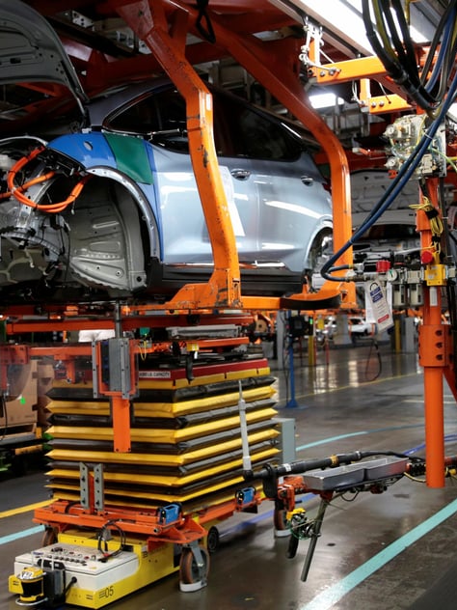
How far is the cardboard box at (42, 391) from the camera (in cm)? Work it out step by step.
Endpoints: (45, 359), (44, 428)
Actual size: about 39.4 cm
Apparent size = sqrt((45 - 44)^2 + (428 - 359)^2) = 69 px
Focal length: about 760 px
Distance = focal length * actual size / apparent size = 760 * 39.4 / 69 = 434.0 cm
